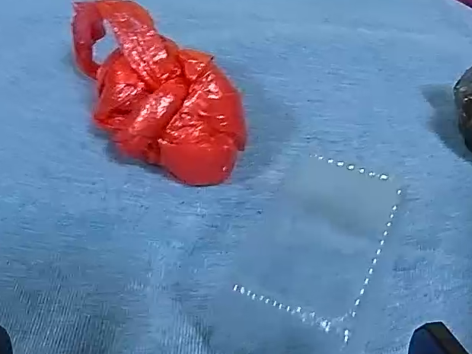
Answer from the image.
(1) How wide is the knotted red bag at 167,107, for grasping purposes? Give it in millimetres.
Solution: 53
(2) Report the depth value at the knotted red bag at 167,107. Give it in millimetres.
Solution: 202
